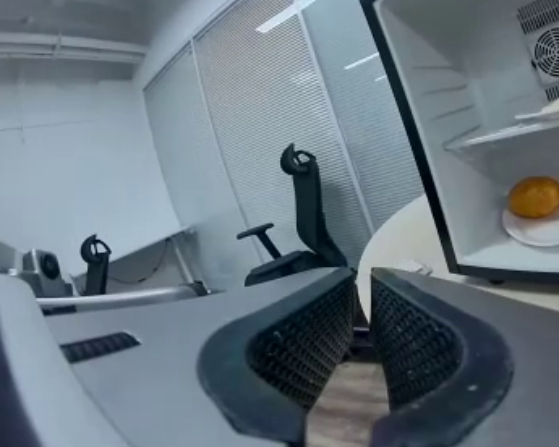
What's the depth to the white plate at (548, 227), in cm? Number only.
21.1
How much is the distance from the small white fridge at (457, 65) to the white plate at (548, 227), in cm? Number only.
31.8
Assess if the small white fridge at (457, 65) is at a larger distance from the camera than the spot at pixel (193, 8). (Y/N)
N.
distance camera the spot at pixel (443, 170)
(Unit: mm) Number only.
282
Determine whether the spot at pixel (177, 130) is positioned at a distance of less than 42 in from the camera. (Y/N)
N.
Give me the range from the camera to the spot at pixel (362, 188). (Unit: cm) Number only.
139.5
